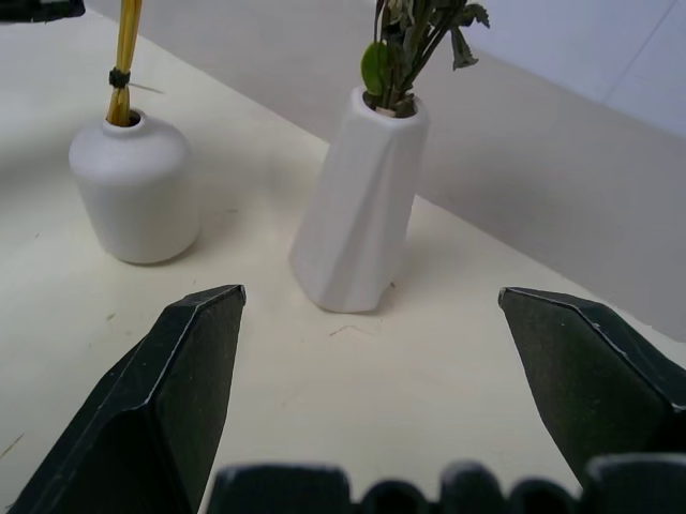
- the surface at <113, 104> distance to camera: 9 inches
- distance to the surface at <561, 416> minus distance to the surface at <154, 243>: -8 inches
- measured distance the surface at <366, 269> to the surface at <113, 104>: 7 inches
